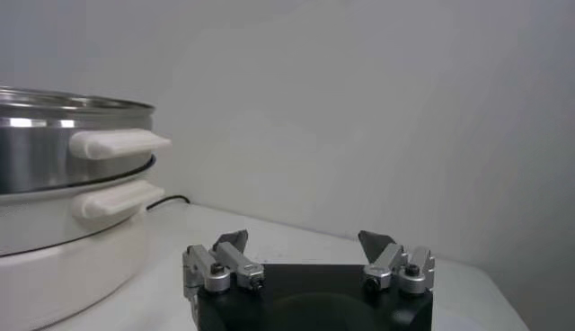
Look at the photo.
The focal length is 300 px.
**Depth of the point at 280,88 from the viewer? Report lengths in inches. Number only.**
22.3

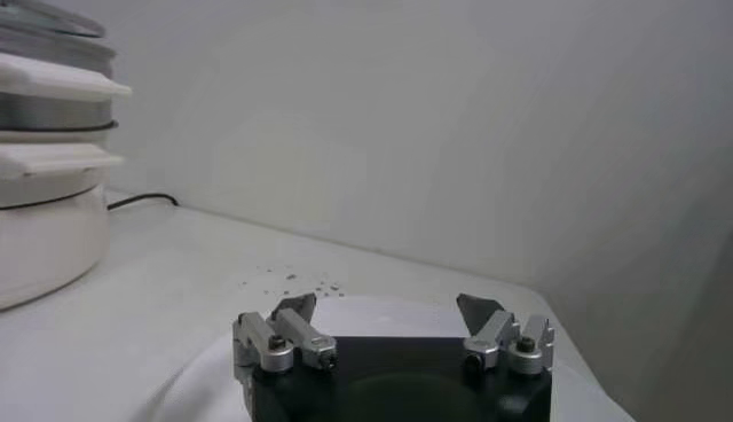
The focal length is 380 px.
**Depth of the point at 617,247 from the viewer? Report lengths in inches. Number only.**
20.9

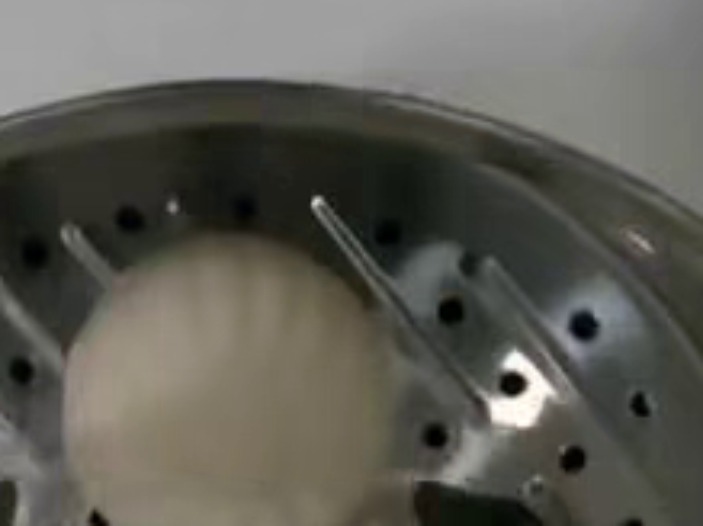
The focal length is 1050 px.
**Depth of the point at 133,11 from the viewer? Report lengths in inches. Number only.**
15.1

